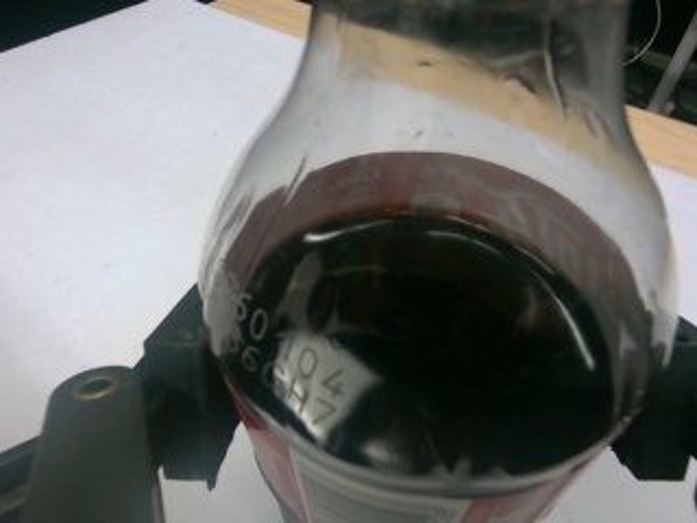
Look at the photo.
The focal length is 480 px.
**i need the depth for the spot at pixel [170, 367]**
7 centimetres.

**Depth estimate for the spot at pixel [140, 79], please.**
It's about 35 centimetres away.

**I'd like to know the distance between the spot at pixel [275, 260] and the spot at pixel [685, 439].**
It comes to 7 centimetres.

